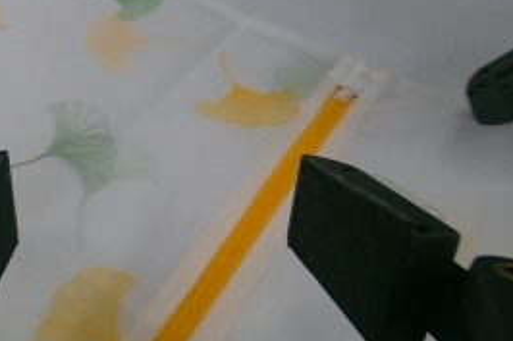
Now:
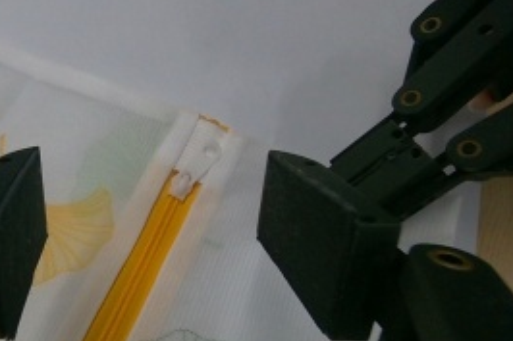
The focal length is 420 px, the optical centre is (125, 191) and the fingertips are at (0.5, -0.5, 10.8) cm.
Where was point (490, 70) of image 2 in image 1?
out of view
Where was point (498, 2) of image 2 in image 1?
out of view
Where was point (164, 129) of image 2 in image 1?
[331, 64]
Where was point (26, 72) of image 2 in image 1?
[232, 23]
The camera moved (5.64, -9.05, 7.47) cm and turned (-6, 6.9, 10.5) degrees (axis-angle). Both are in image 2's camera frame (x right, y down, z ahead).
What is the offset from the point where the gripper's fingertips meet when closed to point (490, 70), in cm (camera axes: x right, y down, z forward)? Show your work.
Same point in image 1: out of view, so can't triangulate
Depth by eye ~ 11.7 cm
Right of the camera = (x - centre x) * depth / focal length = (490 - 125) * 11.7 / 420 = 10.2 cm
Down from the camera = (y - centre y) * depth / focal length = (70 - 191) * 11.7 / 420 = -3.4 cm
From the fingertips = (right, down, depth) - fingertips = (10.2, -3.4, 11.7) - (0.5, -0.5, 10.8) = (9.7, -2.9, 0.9) cm
Between the fingers? no
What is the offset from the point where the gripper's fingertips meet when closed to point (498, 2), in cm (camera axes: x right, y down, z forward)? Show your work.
Same point in image 1: out of view, so can't triangulate
Depth by eye ~ 11.3 cm
Right of the camera = (x - centre x) * depth / focal length = (498 - 125) * 11.3 / 420 = 10.0 cm
Down from the camera = (y - centre y) * depth / focal length = (2 - 191) * 11.3 / 420 = -5.1 cm
From the fingertips = (right, down, depth) - fingertips = (10.0, -5.1, 11.3) - (0.5, -0.5, 10.8) = (9.5, -4.6, 0.5) cm
Between the fingers? no
